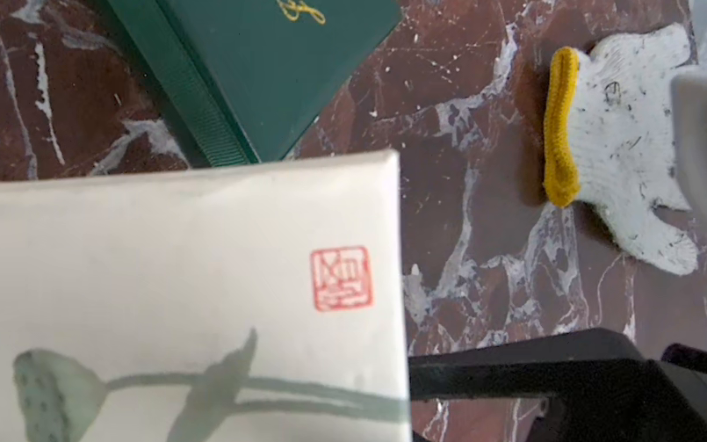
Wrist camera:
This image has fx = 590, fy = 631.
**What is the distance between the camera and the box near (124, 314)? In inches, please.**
Looks like 3.3 inches.

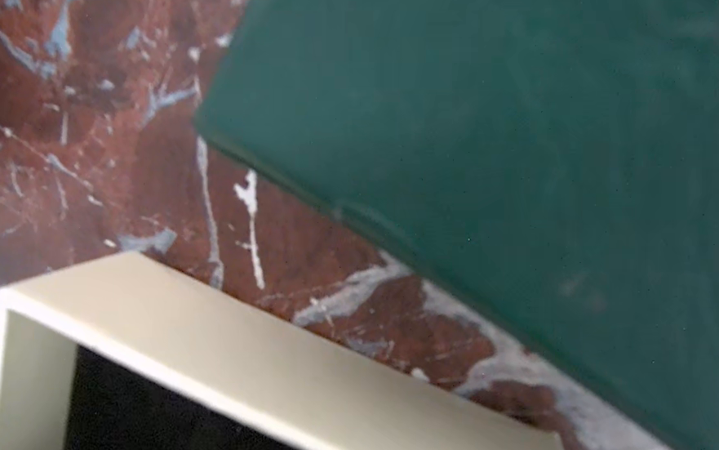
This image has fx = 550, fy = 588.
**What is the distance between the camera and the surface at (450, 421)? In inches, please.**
Looks like 3.4 inches.

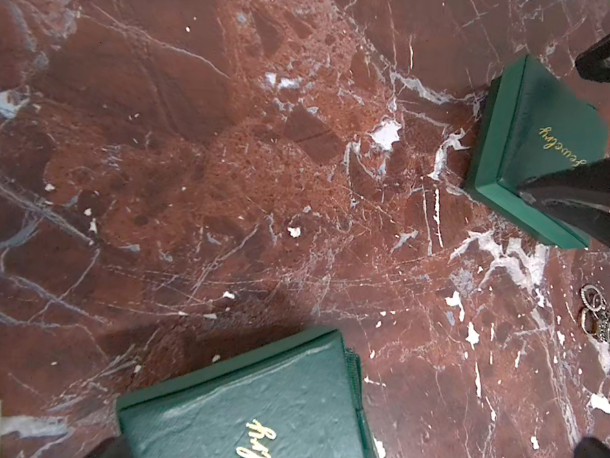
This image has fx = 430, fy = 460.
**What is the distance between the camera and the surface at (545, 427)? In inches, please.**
Looks like 10.7 inches.

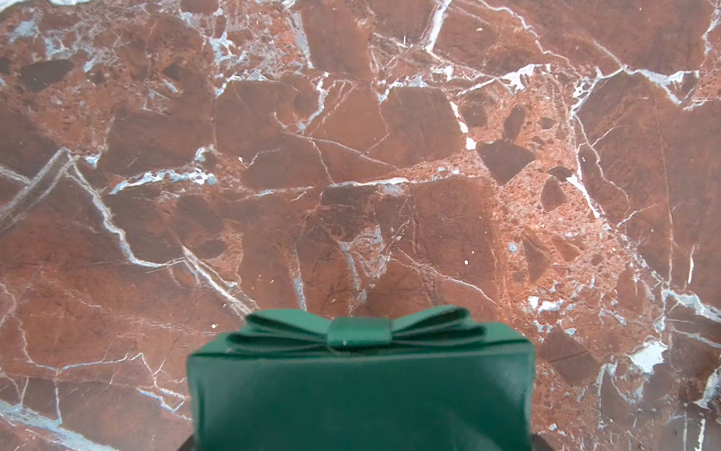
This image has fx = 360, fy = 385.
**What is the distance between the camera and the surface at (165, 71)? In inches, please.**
Looks like 8.2 inches.

